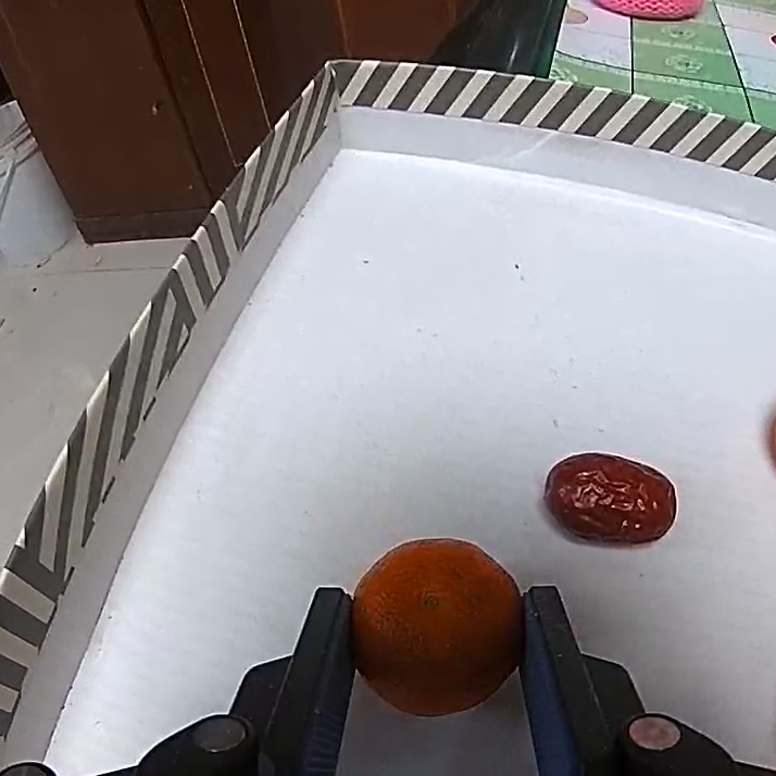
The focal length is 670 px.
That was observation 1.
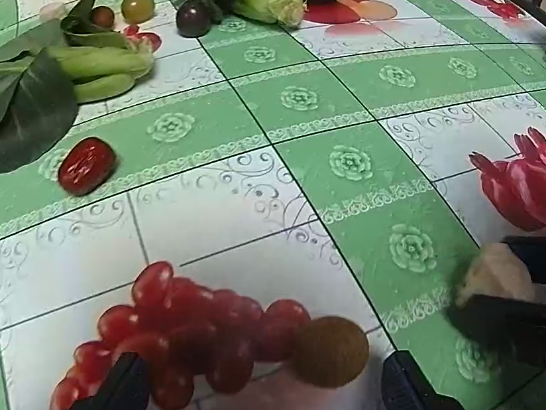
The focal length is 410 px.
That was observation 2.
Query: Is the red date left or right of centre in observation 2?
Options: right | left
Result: left
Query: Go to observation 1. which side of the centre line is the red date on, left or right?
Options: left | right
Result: right
